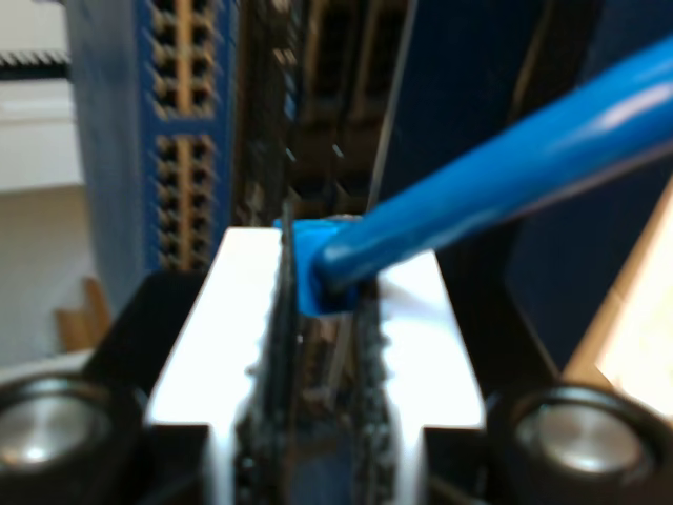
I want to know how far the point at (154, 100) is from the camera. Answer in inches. I'd say 11.3in.
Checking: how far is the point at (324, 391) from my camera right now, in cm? Somewhere near 46.4cm.
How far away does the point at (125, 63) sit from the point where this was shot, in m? The camera is 0.291m from the point at (125, 63).
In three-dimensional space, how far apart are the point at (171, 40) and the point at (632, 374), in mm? Roughly 287mm in a straight line.
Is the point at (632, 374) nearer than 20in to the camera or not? Yes
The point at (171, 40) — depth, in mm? I'd say 274mm.
